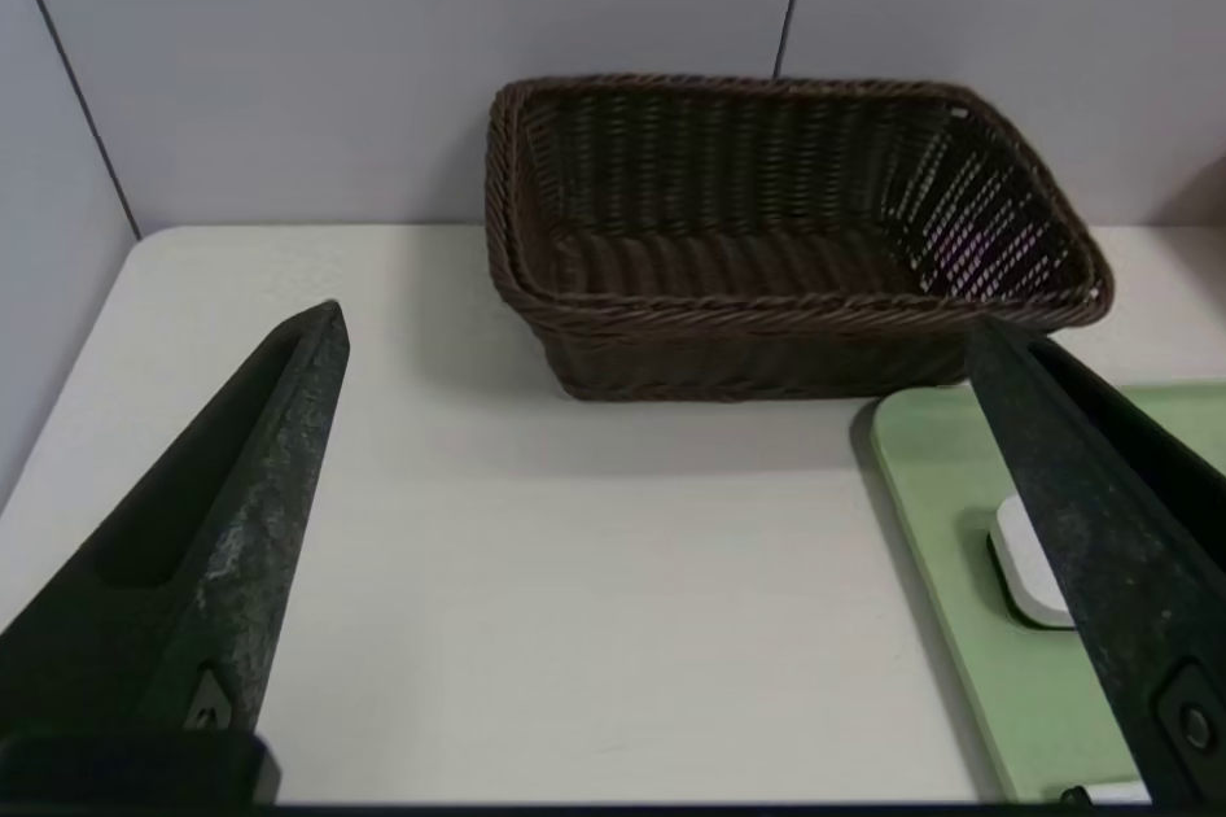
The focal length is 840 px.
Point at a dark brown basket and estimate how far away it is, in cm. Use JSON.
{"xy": [761, 235], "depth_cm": 54.3}
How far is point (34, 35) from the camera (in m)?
0.432
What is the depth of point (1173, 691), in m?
0.080
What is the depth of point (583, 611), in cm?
36.9
